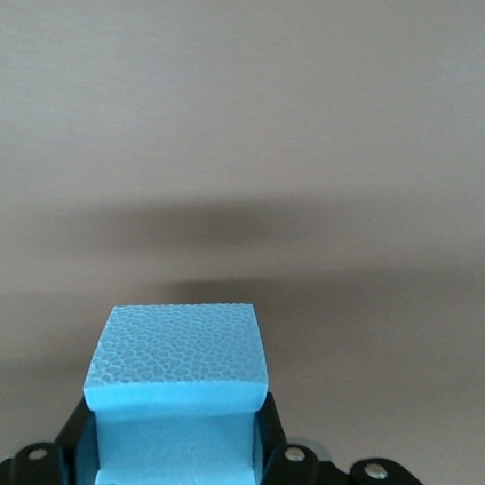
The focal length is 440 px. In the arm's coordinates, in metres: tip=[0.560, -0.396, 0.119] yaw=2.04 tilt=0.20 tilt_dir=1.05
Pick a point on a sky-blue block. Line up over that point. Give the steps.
Sky-blue block: pixel (175, 389)
Going straight down, the gripper lands at: (178, 413)
Gap right in the picture ≈ -0.002 m
Gap up in the picture ≈ 0.026 m
Picture right, in the arm's axes = (cos(yaw), sin(yaw)) = (cos(2.04), sin(2.04)) = (-0.452, 0.892)
Picture up, in the arm's axes = (-sin(yaw), cos(yaw)) = (-0.892, -0.452)
Move = gap right × picture right + gap up × picture up = -0.002 × (-0.452, 0.892) + 0.026 × (-0.892, -0.452) = (-0.022, -0.014) m
New position = tip + move = (0.560, -0.396) + (-0.022, -0.014) = (0.538, -0.410) m
Length of the move = √((-0.022)² + (-0.014)²) = 0.026 m
Lined up to begin with (within 0.02 m)? 0.026 ≥ 0.02, so no
